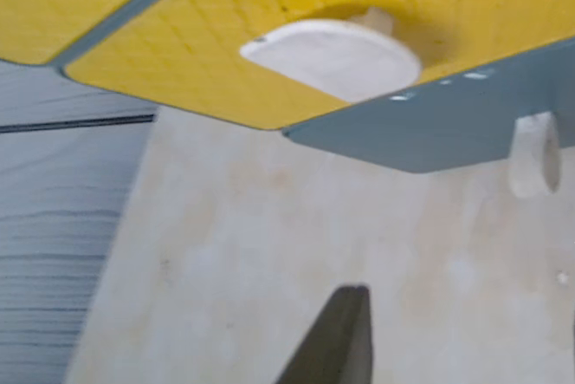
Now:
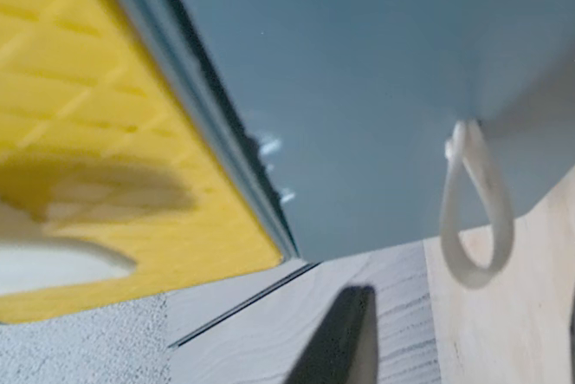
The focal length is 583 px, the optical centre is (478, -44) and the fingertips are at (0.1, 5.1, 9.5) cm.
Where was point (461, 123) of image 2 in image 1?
[548, 113]
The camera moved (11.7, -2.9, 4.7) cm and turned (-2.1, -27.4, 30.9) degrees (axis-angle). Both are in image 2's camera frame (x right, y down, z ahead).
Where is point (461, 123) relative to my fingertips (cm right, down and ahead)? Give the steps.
Same point in image 1: (548, 113)
Lens distortion: small
Corrected for the turn = (548, 113) rotated by (2.1, 27.4, -30.9) degrees = (947, -32)
Disparity in x = 947 - 461 = 486 px
Pixels from centre = 947 - 478 = 469 px
Depth = (focal length * move right - pixels from centre * move ahead) / disparity = (583 * 11.7 - 469 * 4.7) / 486 = (6821.1 - 2204.3) / 486 = 4616.8 / 486 = 9.5 cm
Right of the camera ≈ -0.3 cm
Down from the camera ≈ 2.5 cm
From the fingertips = (right, down, depth) - fingertips = (-0.3, 2.5, 9.5) - (0.1, 5.1, 9.5) = (-0.4, -2.6, 0.0) cm
If I closed now, would that point be between the fingertips? no
